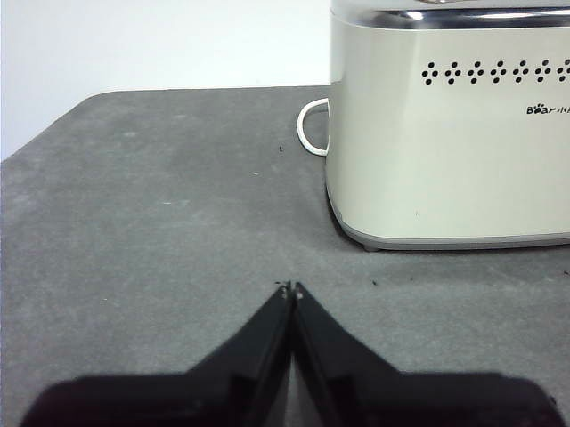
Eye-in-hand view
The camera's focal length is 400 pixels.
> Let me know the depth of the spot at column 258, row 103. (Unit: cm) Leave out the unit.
66.6
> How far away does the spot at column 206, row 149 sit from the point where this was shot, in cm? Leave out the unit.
51.9
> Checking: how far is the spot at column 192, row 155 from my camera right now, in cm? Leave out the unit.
50.4
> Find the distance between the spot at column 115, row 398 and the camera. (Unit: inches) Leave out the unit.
2.1
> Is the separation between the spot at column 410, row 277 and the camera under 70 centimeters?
Yep.
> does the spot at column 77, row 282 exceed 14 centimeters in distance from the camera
Yep.
